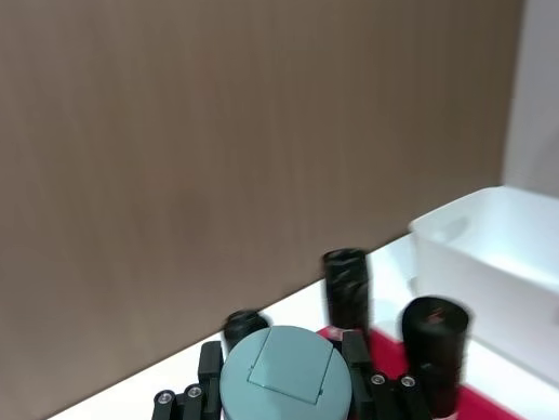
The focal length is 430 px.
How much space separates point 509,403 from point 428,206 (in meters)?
0.403

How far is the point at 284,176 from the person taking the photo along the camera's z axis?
0.570 metres

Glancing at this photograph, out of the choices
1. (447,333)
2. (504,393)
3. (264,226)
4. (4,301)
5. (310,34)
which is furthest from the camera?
(264,226)

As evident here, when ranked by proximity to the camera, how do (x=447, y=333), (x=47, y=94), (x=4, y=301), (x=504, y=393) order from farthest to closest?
(x=504, y=393) > (x=4, y=301) > (x=47, y=94) > (x=447, y=333)

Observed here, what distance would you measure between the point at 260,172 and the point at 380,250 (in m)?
0.288

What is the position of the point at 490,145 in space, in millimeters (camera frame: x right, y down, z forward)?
(410, -125, 839)

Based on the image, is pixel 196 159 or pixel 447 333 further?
pixel 196 159

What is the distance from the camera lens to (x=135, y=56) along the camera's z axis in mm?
417

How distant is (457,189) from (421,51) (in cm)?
29.1

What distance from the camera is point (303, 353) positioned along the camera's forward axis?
0.172 metres

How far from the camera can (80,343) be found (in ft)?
1.531

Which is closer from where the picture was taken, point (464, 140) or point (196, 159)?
point (196, 159)

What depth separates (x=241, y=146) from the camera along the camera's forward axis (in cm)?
51.7

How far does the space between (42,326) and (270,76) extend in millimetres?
378

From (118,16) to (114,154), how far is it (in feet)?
0.431

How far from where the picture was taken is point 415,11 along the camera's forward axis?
0.620 metres

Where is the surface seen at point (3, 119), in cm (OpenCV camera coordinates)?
(-24.4, -8.0, 36.7)

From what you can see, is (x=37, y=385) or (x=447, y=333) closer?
(x=447, y=333)

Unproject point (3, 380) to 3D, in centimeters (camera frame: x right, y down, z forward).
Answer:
(-28.6, 17.7, 42.8)

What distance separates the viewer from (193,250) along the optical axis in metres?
0.518

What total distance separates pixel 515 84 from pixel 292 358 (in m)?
0.843

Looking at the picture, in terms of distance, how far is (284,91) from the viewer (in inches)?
20.91

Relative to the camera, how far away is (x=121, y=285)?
476 millimetres
